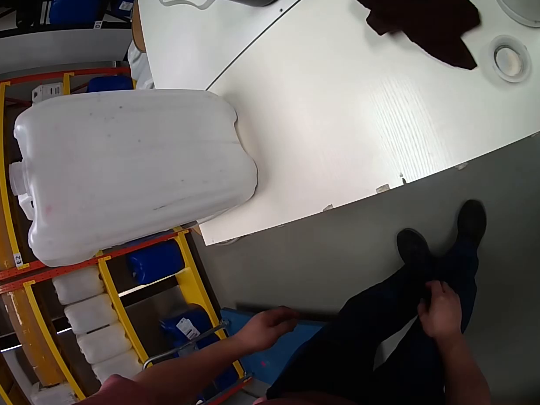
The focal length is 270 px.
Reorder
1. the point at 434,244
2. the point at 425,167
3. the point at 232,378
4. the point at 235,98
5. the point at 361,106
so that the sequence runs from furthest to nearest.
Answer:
1. the point at 232,378
2. the point at 434,244
3. the point at 235,98
4. the point at 361,106
5. the point at 425,167

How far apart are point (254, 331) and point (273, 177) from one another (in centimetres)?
28.7

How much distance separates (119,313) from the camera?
1657 millimetres

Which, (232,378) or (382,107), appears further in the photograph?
(232,378)

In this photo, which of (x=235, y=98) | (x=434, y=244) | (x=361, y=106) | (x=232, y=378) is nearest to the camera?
(x=361, y=106)

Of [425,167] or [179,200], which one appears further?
[179,200]

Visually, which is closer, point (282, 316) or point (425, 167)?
point (425, 167)

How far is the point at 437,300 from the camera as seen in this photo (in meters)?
0.441

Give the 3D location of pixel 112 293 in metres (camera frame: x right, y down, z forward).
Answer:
(-1.127, 0.667, 1.620)

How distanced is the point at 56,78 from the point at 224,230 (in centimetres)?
247.3

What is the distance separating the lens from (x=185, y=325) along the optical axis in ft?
6.349

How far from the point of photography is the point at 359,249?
3.457 ft

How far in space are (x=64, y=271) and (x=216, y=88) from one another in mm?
1740

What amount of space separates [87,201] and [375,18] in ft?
1.330

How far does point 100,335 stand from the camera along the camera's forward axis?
4.815ft

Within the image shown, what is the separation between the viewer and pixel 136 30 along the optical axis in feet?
2.397

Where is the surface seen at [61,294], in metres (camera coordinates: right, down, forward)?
(-1.471, 0.674, 1.400)

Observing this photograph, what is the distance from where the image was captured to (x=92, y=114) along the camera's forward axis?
279mm

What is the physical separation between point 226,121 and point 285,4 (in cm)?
22.8

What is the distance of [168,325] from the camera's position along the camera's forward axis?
194.5 centimetres

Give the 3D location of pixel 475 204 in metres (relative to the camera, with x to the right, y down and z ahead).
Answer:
(0.747, 0.016, 0.770)

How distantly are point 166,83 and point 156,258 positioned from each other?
176.1cm

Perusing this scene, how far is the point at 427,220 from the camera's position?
33.95 inches
